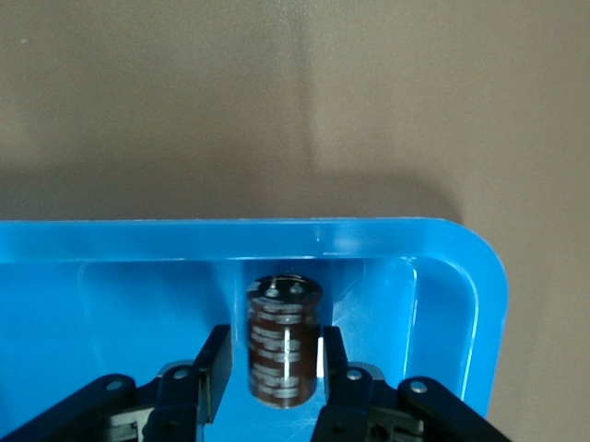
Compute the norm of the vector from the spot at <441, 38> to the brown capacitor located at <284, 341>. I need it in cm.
13.0 cm

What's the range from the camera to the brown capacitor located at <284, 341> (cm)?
13.3 cm

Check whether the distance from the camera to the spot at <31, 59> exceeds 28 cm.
no

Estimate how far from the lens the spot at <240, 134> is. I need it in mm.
141 mm

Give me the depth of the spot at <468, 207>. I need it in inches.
6.1 in

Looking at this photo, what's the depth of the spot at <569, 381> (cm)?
18.5 cm

